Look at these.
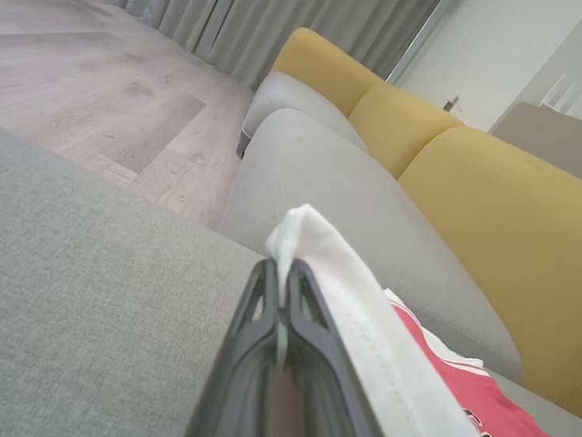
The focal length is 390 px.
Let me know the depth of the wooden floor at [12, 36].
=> About 56.6 inches
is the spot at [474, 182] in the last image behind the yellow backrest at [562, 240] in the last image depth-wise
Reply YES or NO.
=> YES
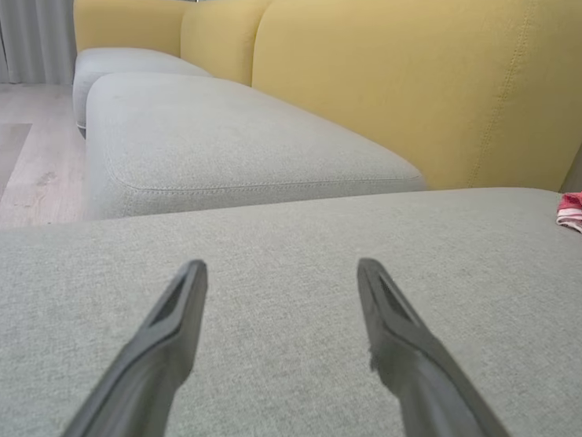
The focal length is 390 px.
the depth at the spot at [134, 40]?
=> About 94.8 inches
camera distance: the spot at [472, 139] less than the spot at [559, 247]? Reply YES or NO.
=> NO
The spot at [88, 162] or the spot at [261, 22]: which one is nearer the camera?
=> The spot at [88, 162]
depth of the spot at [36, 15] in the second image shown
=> About 110.0 inches
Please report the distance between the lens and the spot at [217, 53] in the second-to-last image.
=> About 132.7 inches
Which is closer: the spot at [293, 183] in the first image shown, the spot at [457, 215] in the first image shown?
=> The spot at [293, 183] in the first image shown
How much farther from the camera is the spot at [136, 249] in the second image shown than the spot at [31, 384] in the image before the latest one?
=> 4.2 inches
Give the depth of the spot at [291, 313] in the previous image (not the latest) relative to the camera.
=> About 3.3 inches
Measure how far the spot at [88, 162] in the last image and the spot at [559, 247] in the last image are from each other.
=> About 29.0 inches
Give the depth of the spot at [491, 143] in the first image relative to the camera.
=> About 50.6 inches
